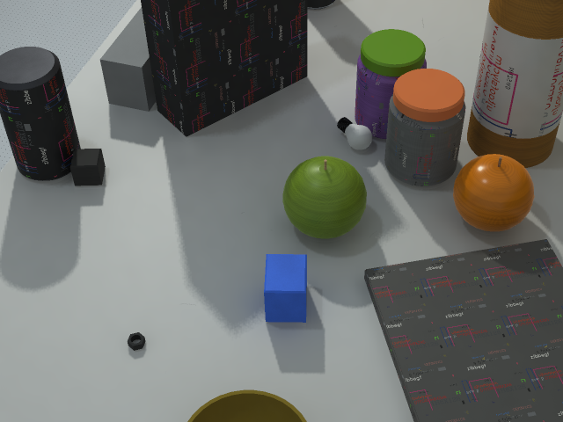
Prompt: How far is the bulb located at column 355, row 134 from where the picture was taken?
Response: Close to 89.8 centimetres.

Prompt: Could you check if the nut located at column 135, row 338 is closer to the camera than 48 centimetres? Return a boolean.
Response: false

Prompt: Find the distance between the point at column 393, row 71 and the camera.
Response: Estimated at 86.0 centimetres.

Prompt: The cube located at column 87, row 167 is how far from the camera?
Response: Around 86.7 centimetres.

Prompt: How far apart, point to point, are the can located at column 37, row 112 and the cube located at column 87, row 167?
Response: It comes to 7.4 centimetres.

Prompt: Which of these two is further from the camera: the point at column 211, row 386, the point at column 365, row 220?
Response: The point at column 365, row 220 is further.

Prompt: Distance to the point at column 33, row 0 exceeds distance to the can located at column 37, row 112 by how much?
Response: About 184.8 centimetres.

